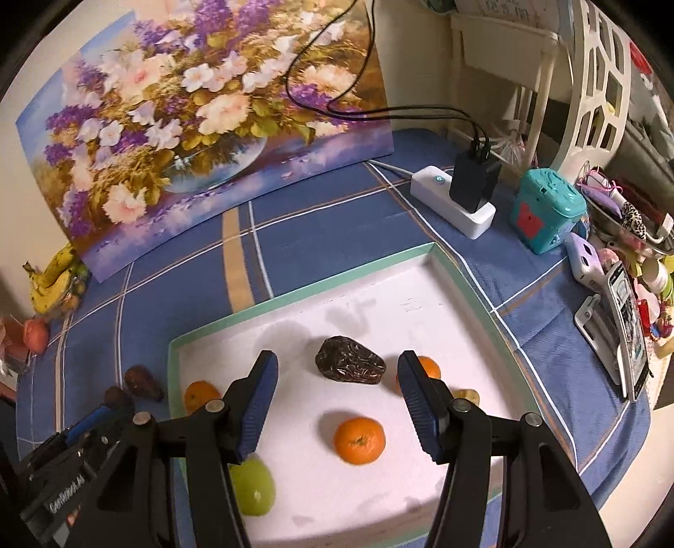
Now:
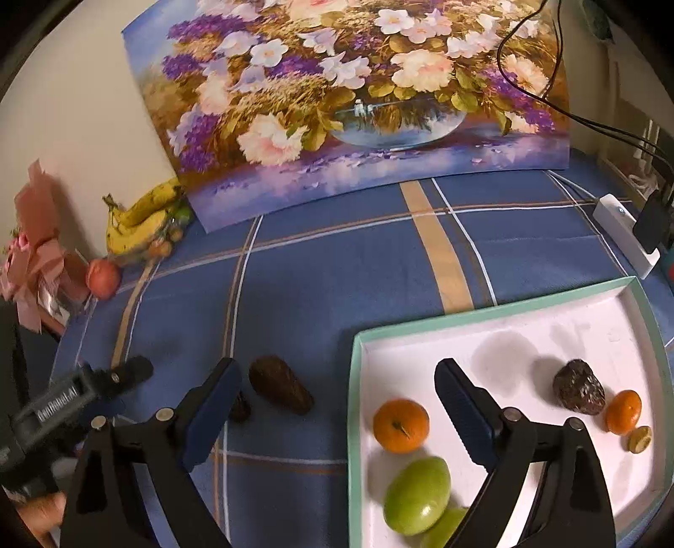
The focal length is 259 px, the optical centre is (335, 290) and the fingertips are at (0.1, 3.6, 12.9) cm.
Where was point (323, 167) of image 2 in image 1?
[164, 215]
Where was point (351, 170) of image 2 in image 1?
[184, 212]
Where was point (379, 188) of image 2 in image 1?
[208, 221]
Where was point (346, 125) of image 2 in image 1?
[172, 179]
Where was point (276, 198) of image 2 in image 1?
[139, 246]
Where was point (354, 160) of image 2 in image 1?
[184, 204]
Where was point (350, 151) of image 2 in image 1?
[180, 198]
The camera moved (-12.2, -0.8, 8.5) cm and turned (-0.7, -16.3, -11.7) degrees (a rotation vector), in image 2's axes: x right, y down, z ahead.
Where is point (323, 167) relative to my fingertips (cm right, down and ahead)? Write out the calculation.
Match in image 1: (164, 215)
Lens distortion: too large to triangulate
Depth by eye: about 29.8 cm
Right of the camera: about -1.5 cm
Down from the camera: about -15.4 cm
Offset = (right, down, depth) - fingertips = (-1.5, -15.4, 29.8) - (0.1, 3.6, 12.9) = (-1.6, -19.0, 16.9) cm
Between the fingers? no
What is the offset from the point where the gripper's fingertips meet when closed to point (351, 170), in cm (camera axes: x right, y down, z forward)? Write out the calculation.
Match in image 1: (184, 212)
Lens distortion: too large to triangulate
Depth by eye: about 30.0 cm
Right of the camera: about 2.0 cm
Down from the camera: about -15.1 cm
Offset = (right, down, depth) - fingertips = (2.0, -15.1, 30.0) - (0.1, 3.6, 12.9) = (1.9, -18.7, 17.1) cm
Between the fingers? no
